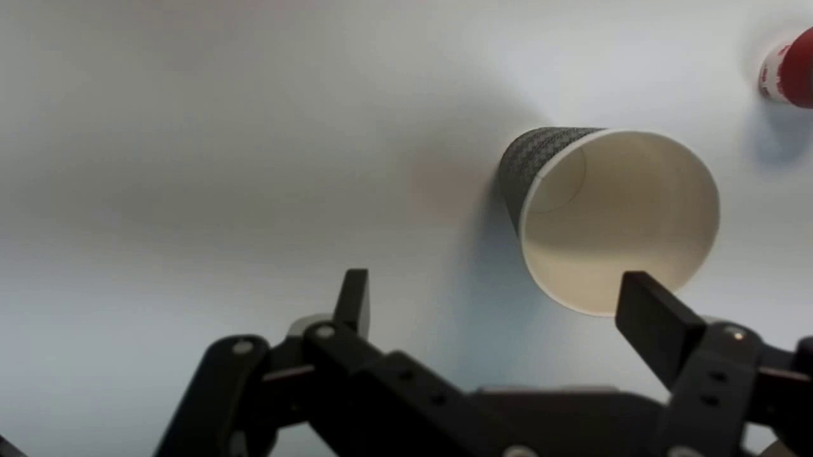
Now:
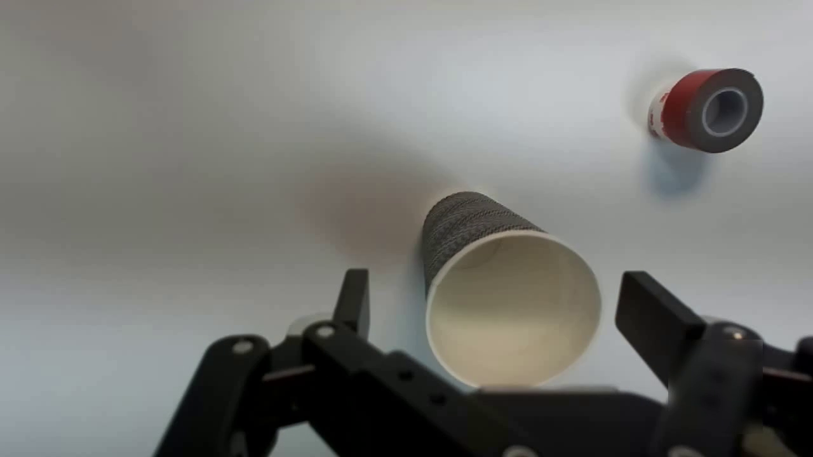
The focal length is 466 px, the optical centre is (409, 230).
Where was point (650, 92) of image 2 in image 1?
[767, 46]
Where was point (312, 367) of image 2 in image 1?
on the gripper
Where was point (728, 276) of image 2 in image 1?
out of view
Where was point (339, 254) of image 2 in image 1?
[410, 181]
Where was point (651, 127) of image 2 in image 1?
[763, 84]
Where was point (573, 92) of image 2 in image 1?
[683, 36]
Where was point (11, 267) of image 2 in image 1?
[86, 150]
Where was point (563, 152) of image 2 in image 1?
[662, 100]
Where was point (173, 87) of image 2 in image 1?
out of view
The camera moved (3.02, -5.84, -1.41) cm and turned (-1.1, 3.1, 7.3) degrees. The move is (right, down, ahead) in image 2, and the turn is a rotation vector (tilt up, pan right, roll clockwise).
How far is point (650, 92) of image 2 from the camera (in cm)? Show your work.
In image 1: (767, 46)
Lens distortion: small
Corrected for the turn = (767, 46) rotated by (1.1, -3.1, -7.3) degrees = (706, 1)
Parallax in y = 1 - 92 = -91 px
Pixels from centre = 1 - 230 = -229 px
Depth = (focal length · move down - pixels from centre · move ahead) / parallax = (466 · (-5.84) - (-229) · (-1.41)) / (-91) = (-2721.44 - 322.89) / (-91) = -3044.33 / (-91) = 33.5 cm
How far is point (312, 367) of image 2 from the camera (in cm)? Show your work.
In image 1: it moves with the camera, so can't triangulate
Depth ≈ 11.1 cm
